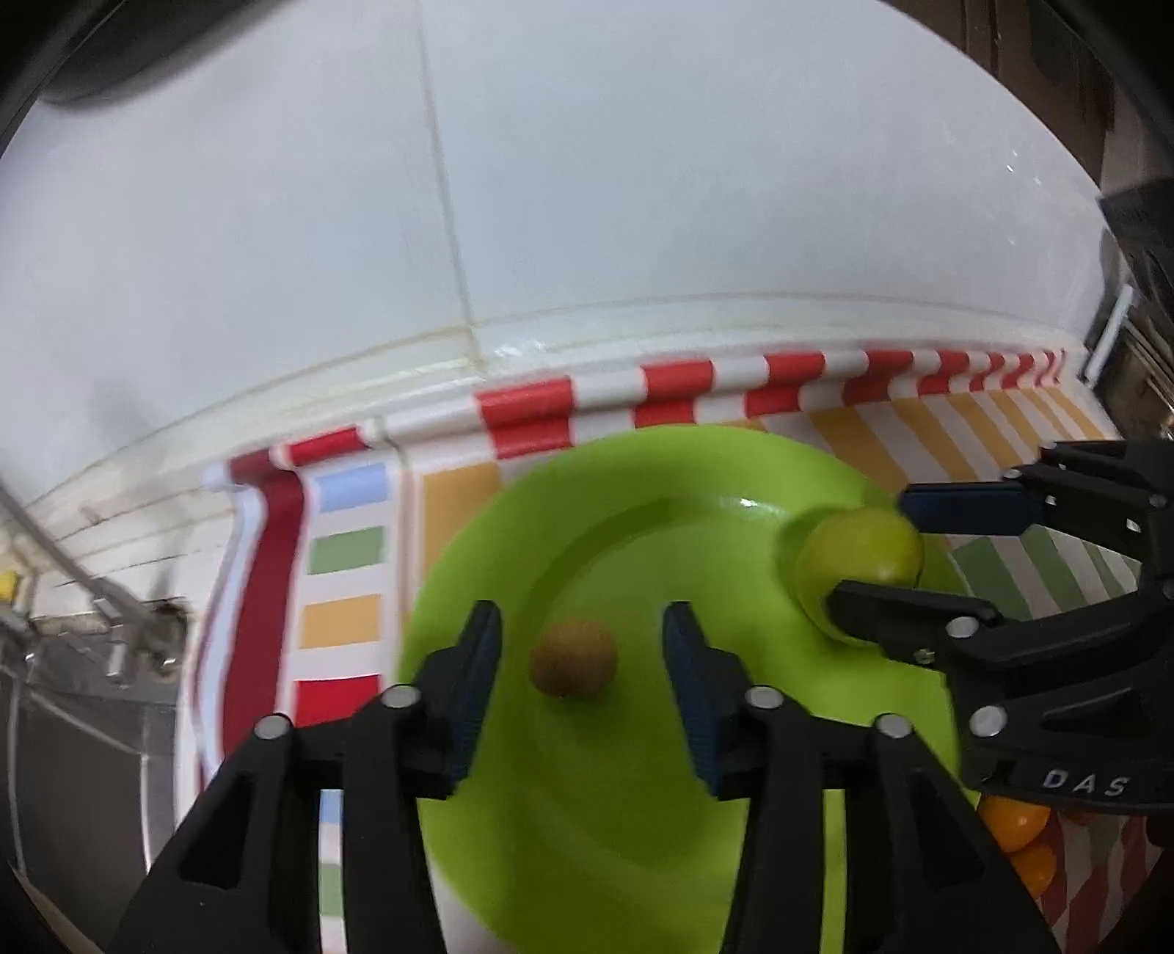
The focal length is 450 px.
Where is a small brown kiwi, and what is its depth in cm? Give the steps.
Location: (572, 657)
Endpoints: (529, 657), (617, 661)
Size in the image = √((617 - 529)² + (661 - 657)²) = 88 px
Real size ≈ 2.7 cm
Distance = focal length · real size / size in the image = 450 · 2.7 / 88 = 13.8 cm
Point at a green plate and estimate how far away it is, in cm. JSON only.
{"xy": [580, 836], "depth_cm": 10.9}
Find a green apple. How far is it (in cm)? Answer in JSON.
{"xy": [870, 544], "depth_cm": 12.0}
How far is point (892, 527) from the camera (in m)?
0.122
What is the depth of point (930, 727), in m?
0.111
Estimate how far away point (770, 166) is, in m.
0.145
